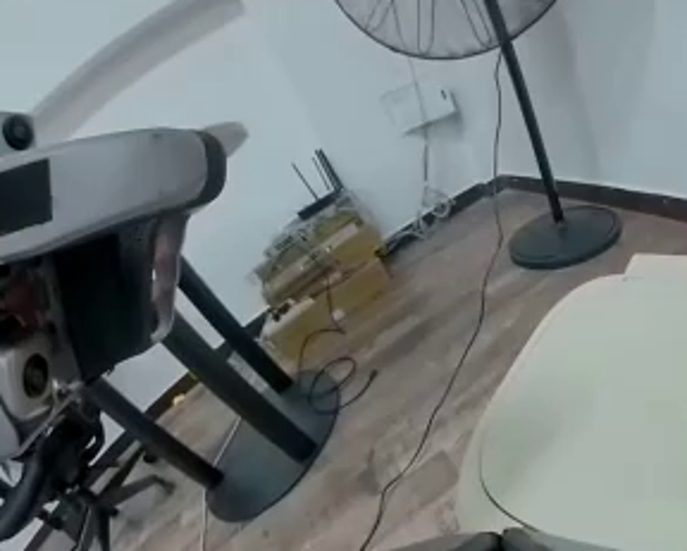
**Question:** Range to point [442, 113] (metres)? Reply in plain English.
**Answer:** Maybe 1.79 metres.

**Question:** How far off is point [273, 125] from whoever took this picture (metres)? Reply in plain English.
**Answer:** Roughly 1.86 metres.

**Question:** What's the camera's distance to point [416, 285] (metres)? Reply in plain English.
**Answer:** Around 1.52 metres.

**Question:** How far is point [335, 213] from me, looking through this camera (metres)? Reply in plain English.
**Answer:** Around 1.75 metres.

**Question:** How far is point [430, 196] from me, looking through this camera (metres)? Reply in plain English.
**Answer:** The camera is 1.98 metres from point [430, 196].

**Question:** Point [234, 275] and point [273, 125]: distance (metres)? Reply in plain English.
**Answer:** I get 0.75 metres.

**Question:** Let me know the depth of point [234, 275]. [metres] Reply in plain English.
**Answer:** I'd say 1.99 metres.

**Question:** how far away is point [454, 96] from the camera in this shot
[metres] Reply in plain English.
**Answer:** Point [454, 96] sits about 1.80 metres away.

